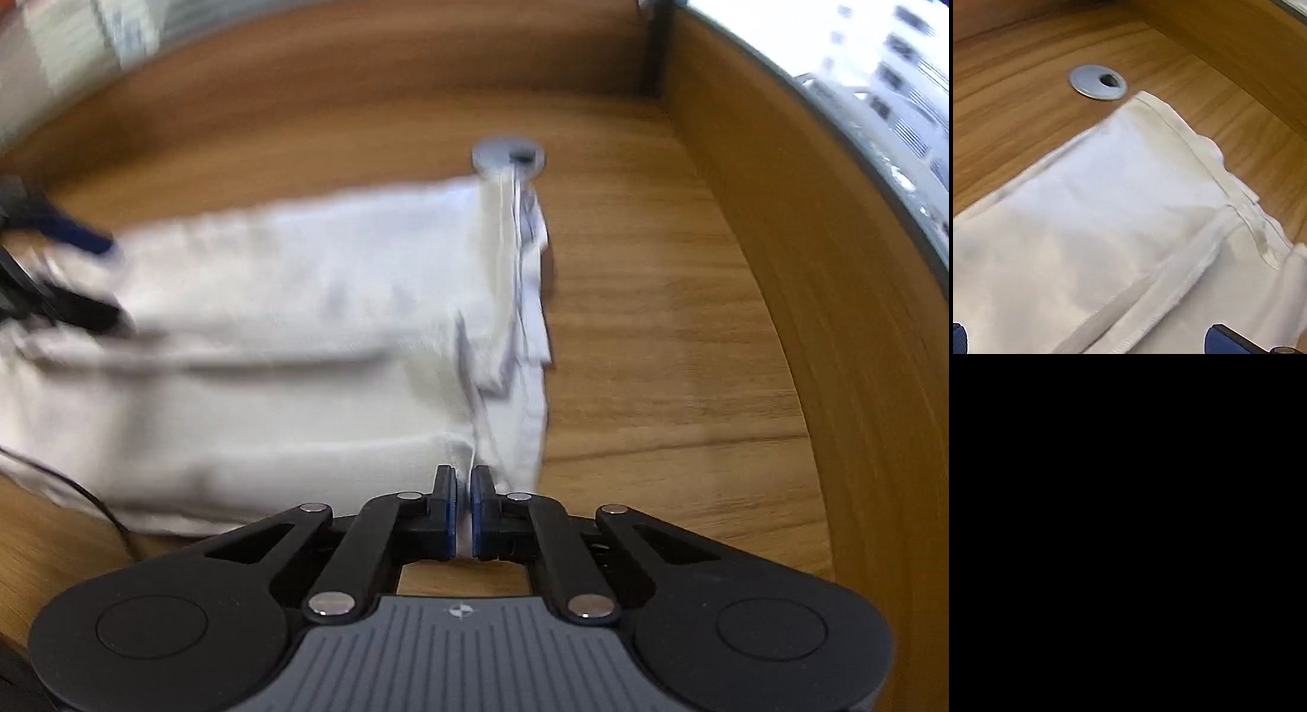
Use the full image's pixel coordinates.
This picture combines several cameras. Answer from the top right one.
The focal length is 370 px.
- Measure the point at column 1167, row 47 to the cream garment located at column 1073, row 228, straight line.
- The real-world distance between the point at column 1167, row 47 and the cream garment located at column 1073, row 228 is approximately 311 mm.
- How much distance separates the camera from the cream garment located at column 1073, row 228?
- Relative to the camera, the cream garment located at column 1073, row 228 sits at a depth of 256 mm.
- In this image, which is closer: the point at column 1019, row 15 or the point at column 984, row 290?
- Measured from the camera, the closer of the point at column 1019, row 15 and the point at column 984, row 290 is the point at column 984, row 290.
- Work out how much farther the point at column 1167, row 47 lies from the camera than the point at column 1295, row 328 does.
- The depth gap between the point at column 1295, row 328 and the farther point at column 1167, row 47 is 208 mm.
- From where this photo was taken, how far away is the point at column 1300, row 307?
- The point at column 1300, row 307 appears at a camera distance of 278 mm.
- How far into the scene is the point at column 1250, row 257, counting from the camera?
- The point at column 1250, row 257 has a depth from the camera of 293 mm.
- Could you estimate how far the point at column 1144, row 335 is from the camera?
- Relative to the camera, the point at column 1144, row 335 sits at a depth of 225 mm.
